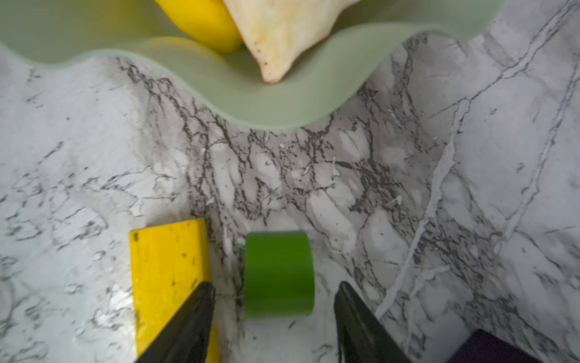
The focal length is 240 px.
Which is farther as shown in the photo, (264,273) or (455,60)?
(455,60)

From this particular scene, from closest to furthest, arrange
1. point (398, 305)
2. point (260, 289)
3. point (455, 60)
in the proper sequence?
point (260, 289), point (398, 305), point (455, 60)

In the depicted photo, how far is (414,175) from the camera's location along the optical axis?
0.444 feet

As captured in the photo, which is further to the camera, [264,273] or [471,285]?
[471,285]

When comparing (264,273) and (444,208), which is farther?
(444,208)

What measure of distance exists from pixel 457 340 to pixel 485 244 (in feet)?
0.16

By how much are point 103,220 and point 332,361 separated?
4.96 inches

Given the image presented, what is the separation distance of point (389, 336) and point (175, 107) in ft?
0.41

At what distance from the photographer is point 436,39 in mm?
148

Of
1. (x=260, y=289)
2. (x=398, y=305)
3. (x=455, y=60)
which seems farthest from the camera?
(x=455, y=60)

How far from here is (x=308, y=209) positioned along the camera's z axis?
12.4 cm

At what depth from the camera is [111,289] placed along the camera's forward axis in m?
0.11

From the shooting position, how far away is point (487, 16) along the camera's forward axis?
0.09 meters

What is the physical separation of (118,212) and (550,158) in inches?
9.54

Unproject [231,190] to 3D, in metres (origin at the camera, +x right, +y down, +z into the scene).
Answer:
(-0.030, 0.004, 0.119)

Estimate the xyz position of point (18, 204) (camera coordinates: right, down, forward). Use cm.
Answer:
(-12.7, 1.0, 10.3)

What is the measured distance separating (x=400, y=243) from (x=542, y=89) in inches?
5.24

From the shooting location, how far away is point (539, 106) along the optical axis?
15.3 centimetres

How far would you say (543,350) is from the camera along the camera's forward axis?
137 mm

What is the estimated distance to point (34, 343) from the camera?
99 millimetres

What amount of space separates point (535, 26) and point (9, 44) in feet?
0.87

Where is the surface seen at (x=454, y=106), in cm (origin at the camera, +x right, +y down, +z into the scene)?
(9.8, -4.2, 14.4)

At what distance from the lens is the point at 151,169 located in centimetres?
11.3
